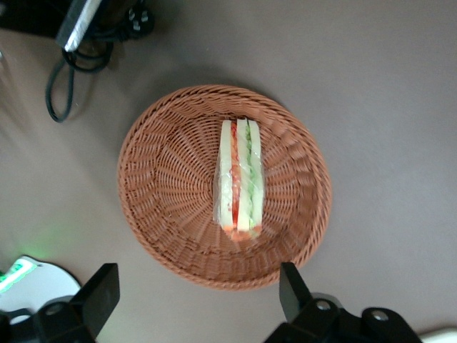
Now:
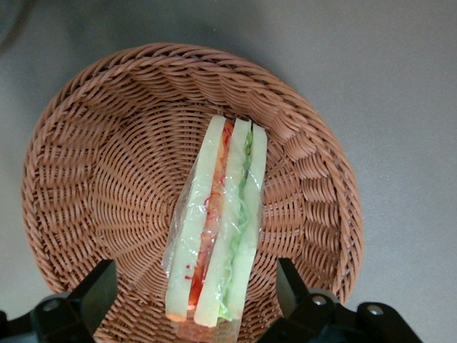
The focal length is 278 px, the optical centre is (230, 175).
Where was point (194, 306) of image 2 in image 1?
[236, 223]
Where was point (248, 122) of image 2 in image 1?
[245, 120]
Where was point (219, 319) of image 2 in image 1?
[250, 226]
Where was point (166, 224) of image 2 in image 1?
[209, 196]
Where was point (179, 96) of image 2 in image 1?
[199, 113]
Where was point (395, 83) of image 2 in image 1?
[331, 72]
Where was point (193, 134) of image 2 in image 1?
[213, 135]
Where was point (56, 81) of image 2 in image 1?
[119, 123]
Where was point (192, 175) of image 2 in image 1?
[219, 159]
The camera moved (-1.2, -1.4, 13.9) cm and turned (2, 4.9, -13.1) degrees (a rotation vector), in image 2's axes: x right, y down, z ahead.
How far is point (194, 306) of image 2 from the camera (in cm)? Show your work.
In image 1: (236, 223)
Lens distortion: small
Corrected for the turn = (236, 223) rotated by (-2, -4.9, 13.1) degrees = (200, 231)
Disparity in y = 231 − 306 = -75 px
Pixels from centre = 231 − 175 = 56 px
Depth = (focal length × move down − pixels from centre × move ahead) / disparity = (278 × (-1.4) − 56 × 13.9) / (-75) = (-389.2 − 778.4) / (-75) = -1167.6 / (-75) = 15.6 cm
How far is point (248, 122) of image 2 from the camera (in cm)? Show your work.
In image 1: (245, 120)
Lens distortion: small
Corrected for the turn = (245, 120) rotated by (-2, -4.9, 13.1) degrees = (232, 132)
Disparity in x = 232 − 248 = -16 px
Pixels from centre = 232 − 230 = 2 px
Depth = (focal length × move right − pixels from centre × move ahead) / disparity = (278 × (-1.2) − 2 × 13.9) / (-16) = (-333.6 − 27.8) / (-16) = -361.4 / (-16) = 22.6 cm
